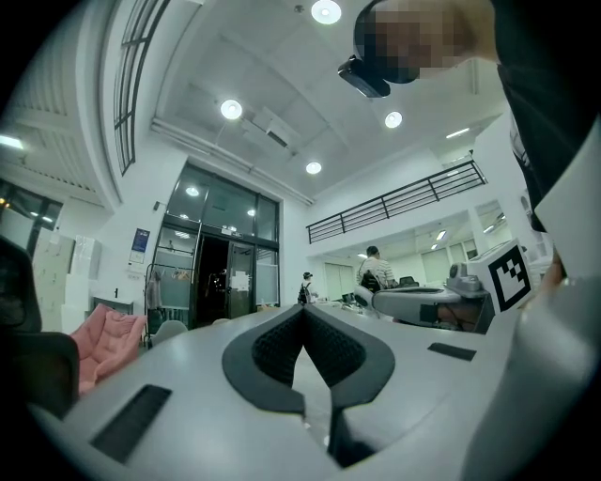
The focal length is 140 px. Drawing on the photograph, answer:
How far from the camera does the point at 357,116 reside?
3.82 m

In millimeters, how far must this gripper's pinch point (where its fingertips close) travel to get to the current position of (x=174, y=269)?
3654

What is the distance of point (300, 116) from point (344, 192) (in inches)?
127.32

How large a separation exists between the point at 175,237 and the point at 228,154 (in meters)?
2.77

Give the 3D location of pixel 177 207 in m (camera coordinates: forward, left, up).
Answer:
(2.943, 3.202, 0.762)

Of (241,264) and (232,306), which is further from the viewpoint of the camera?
(241,264)

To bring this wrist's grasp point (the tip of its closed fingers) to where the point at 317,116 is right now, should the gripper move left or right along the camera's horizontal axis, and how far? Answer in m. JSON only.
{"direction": "right", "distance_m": 0.579}

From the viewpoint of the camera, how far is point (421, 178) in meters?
3.48

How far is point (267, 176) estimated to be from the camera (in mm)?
4706

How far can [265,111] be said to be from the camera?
9.862 feet

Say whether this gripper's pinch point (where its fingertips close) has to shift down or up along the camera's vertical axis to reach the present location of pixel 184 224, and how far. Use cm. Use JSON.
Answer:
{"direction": "up", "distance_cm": 36.5}

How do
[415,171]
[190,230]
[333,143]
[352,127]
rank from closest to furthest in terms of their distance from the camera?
[190,230], [415,171], [352,127], [333,143]

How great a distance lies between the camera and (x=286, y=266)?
4851 mm

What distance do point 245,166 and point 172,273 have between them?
12.161 feet

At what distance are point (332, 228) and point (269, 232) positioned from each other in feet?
7.97

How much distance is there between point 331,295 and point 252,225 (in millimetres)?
4807

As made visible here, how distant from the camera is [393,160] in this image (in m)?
4.34

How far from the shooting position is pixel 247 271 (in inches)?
159.39

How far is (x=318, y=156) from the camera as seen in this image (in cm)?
530.7

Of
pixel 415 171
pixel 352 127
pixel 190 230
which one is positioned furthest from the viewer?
pixel 352 127

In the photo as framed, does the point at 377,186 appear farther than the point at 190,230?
Yes

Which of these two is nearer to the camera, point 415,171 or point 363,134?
point 415,171

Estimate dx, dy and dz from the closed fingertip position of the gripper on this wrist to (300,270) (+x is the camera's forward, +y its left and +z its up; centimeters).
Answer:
(517.7, -1.3, -123.1)

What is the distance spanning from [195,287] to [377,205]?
573.1cm

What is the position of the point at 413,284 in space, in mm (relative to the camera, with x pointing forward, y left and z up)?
(2452, -2410, -1019)

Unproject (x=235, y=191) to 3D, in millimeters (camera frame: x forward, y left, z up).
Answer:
(4477, 2235, 1556)

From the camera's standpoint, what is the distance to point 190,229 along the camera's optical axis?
3.06m
